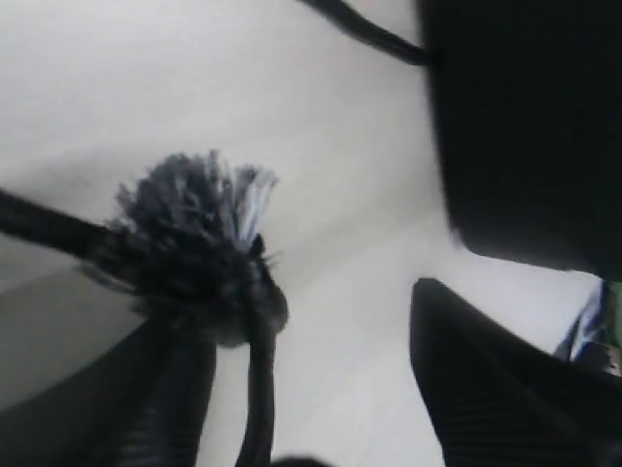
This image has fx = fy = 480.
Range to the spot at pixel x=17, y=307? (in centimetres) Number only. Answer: 13.3
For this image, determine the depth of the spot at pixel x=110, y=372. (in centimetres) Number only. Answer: 7.9
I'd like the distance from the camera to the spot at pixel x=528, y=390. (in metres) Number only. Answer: 0.066
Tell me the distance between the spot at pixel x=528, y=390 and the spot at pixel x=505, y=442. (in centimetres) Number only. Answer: 0.8
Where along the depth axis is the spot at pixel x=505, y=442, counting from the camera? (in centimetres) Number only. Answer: 6.7
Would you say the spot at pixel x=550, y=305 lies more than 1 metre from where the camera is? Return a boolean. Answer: false
